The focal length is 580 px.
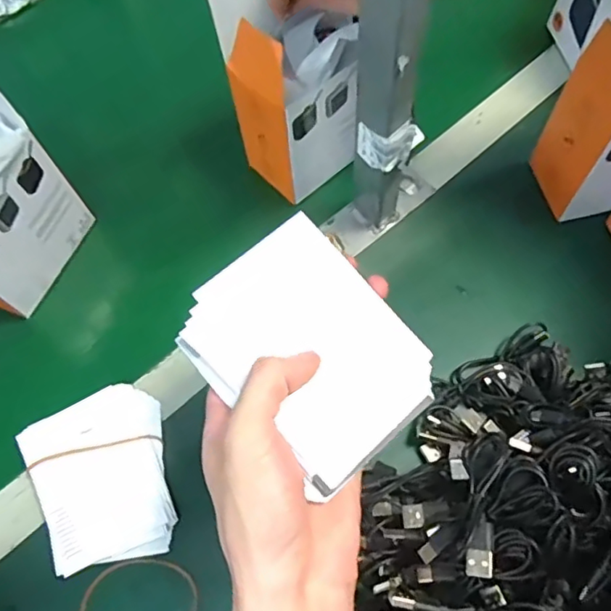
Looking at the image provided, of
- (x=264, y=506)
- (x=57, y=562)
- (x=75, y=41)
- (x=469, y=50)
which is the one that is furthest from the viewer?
(x=469, y=50)

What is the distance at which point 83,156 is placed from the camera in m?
0.749

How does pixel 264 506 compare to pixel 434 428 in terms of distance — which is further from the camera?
pixel 434 428

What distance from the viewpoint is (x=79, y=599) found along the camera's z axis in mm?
356

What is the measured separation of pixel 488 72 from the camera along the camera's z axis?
2.434 ft

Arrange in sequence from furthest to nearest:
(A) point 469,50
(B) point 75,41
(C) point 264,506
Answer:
(A) point 469,50 → (B) point 75,41 → (C) point 264,506

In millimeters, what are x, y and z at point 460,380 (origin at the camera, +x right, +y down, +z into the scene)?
(107, 52, 397)

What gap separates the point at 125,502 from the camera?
37.5cm

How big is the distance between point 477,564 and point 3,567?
285 mm

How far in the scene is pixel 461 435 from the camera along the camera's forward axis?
1.230ft

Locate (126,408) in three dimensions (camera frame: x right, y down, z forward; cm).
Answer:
(-12.5, 7.2, 40.3)

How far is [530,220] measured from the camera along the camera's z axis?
467 mm

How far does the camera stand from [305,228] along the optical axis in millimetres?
301

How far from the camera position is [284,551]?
235 millimetres

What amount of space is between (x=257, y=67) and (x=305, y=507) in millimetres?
277

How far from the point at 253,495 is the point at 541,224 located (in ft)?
1.128

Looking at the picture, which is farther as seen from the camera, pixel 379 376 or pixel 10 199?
pixel 10 199

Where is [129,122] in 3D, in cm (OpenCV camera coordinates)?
(-23.5, -24.5, 76.9)

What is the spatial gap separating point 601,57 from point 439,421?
9.83 inches

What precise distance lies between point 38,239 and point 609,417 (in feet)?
1.307

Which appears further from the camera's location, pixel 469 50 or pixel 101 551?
pixel 469 50

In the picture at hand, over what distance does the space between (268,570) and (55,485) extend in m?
0.210

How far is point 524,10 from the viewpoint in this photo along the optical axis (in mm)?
662
